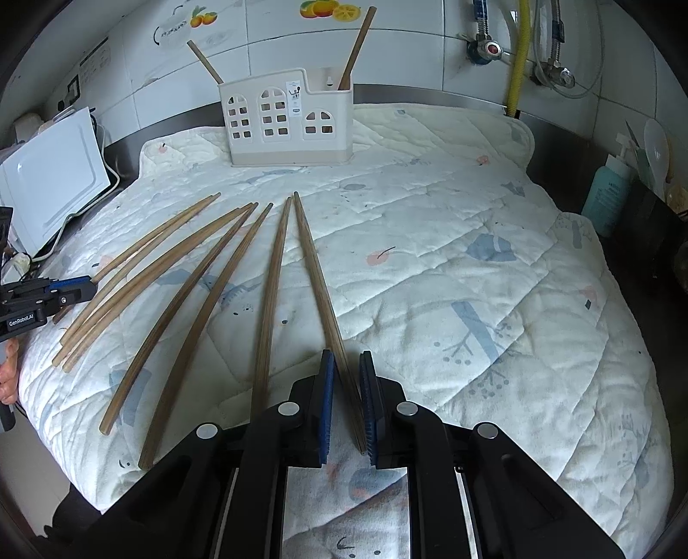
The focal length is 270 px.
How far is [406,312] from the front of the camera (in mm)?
149

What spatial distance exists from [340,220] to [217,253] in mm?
107

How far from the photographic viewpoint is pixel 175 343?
13.7cm

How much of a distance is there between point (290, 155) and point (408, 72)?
0.801 ft

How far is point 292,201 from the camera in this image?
0.254 metres

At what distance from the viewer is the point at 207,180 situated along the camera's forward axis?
32.9 centimetres

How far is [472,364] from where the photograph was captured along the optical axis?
0.123 m

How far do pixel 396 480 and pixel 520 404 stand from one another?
0.238 ft

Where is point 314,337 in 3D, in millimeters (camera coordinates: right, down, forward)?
(-15, 24, 140)

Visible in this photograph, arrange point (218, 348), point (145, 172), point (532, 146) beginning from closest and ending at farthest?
point (218, 348) → point (532, 146) → point (145, 172)

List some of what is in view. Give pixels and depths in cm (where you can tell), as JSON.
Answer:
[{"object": "teal bottle", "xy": [610, 193]}, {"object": "quilted mat", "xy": [473, 241], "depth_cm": 19.8}, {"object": "white appliance", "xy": [51, 180]}, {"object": "cream utensil holder", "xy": [286, 124], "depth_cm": 29.9}]

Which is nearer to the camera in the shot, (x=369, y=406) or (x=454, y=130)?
(x=369, y=406)

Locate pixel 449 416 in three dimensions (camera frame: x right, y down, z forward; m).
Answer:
(0.049, 0.057, 0.106)

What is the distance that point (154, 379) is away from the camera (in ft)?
0.390

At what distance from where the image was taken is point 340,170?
1.034 feet

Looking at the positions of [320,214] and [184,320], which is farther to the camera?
[320,214]

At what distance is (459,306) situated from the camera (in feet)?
0.491

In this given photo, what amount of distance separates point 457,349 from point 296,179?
267 mm
